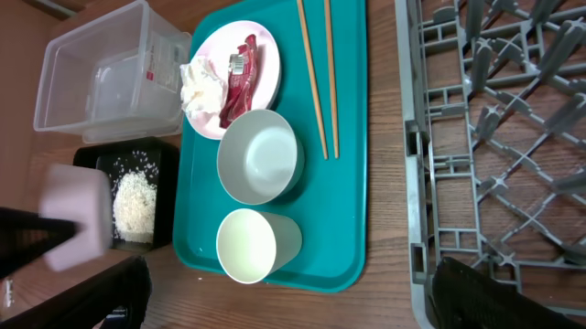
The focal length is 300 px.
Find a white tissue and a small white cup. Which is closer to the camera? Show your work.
White tissue: pixel (204, 90), depth ≈ 45.6 cm
Small white cup: pixel (259, 238), depth ≈ 30.6 cm
Comparison: 30.6 < 45.6
Closer: small white cup
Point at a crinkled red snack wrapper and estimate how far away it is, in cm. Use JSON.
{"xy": [241, 81], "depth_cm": 44.0}
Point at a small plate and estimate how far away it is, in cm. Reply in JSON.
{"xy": [218, 47], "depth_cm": 47.5}
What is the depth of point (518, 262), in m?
0.255
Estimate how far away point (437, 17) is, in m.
0.312
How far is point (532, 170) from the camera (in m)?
0.261
